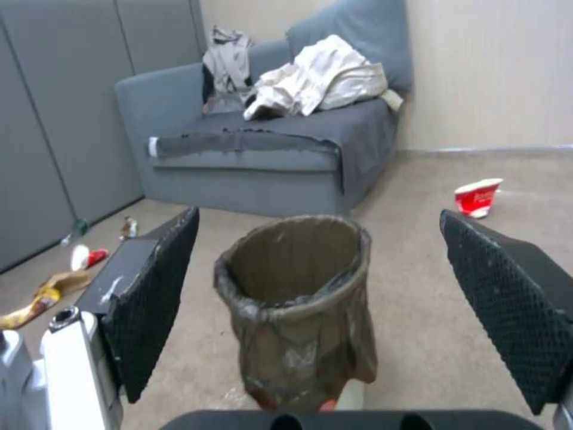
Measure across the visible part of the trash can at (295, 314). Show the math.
True span ≈ 20.9 cm
Opposite edges: (230, 318), (369, 311)
Span in the image = sqrt((369 - 230)^2 + (318 - 311)^2) = 139 px
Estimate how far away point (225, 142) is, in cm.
127.7
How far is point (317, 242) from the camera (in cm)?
57.9
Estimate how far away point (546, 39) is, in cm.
118.1
